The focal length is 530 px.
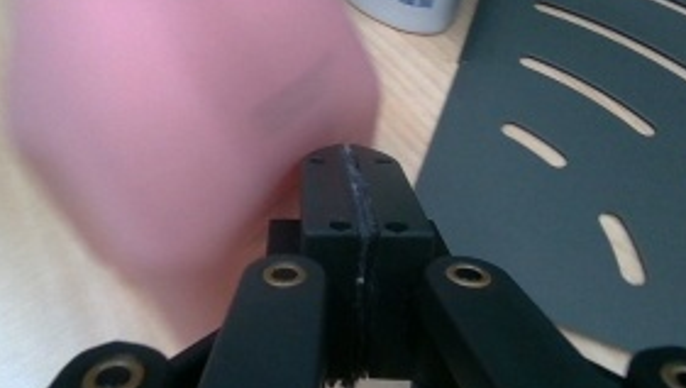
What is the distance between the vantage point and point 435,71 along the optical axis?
221mm

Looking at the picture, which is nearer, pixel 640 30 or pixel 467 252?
pixel 467 252

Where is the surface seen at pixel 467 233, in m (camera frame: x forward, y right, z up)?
(0.175, 0.039, -0.012)

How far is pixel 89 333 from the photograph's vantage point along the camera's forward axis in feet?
0.486

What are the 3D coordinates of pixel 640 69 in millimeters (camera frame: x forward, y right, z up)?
(228, 122, 52)

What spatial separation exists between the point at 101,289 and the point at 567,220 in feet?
0.491

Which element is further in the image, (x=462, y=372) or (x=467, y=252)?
(x=467, y=252)

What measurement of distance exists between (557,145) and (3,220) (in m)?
0.195

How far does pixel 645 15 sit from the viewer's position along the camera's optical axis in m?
0.249

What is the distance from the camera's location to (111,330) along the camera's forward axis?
0.149 m

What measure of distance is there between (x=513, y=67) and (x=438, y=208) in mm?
81

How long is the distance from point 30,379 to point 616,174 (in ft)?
0.647

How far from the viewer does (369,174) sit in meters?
0.101

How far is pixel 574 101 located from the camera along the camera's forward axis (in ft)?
0.704

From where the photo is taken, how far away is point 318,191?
92mm

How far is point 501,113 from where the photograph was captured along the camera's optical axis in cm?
20.8

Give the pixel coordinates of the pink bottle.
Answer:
[194,79]

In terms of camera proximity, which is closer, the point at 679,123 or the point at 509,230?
the point at 509,230
